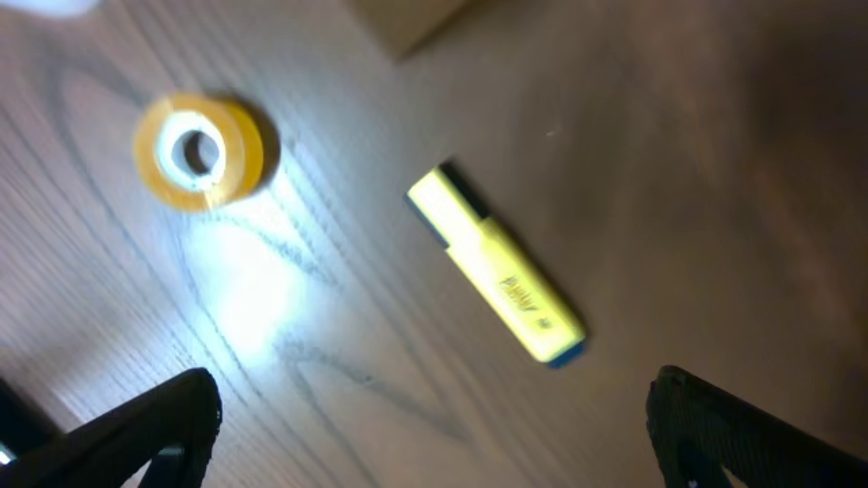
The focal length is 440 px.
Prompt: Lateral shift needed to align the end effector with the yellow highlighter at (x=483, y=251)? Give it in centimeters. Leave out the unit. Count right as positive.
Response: +2.4

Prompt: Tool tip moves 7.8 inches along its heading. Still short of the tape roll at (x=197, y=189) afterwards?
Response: No.

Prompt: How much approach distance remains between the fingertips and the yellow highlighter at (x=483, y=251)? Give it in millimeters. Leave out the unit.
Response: 115

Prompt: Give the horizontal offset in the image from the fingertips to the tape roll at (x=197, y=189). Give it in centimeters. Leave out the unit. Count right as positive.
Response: -11.2

